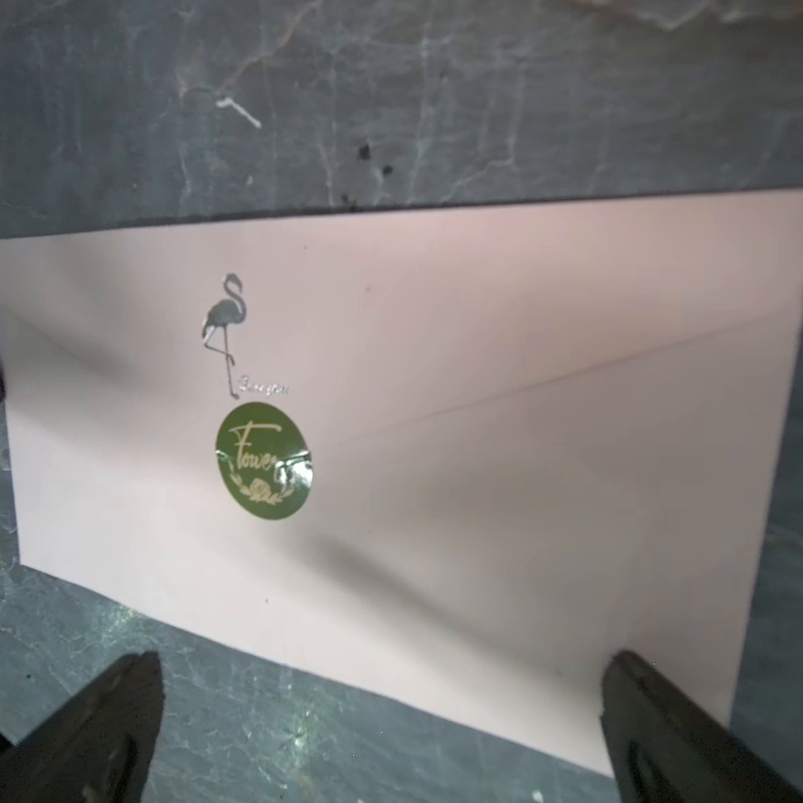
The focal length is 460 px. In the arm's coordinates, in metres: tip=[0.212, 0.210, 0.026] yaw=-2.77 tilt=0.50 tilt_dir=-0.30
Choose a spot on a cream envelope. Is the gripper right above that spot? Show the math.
Cream envelope: pixel (534, 366)
Going straight down, the gripper lands at: (417, 621)
Error right in the image ≈ 0.024 m
Error up in the image ≈ 0.059 m
Image right, in the arm's axes = (cos(yaw), sin(yaw)) = (cos(-2.77), sin(-2.77)) = (-0.932, -0.363)
Image up, in the arm's axes = (-sin(yaw), cos(yaw)) = (0.363, -0.932)
Move = error right × image right + error up × image up = 0.024 × (-0.932, -0.363) + 0.059 × (0.363, -0.932) = (-0.001, -0.064) m
Target = tip + move = (0.212, 0.210) + (-0.001, -0.064) = (0.211, 0.146) m
Distance to move = √((-0.001)² + (-0.064)²) = 0.064 m
Lined up (within 0.02 m)? 0.064 ≥ 0.02, so no
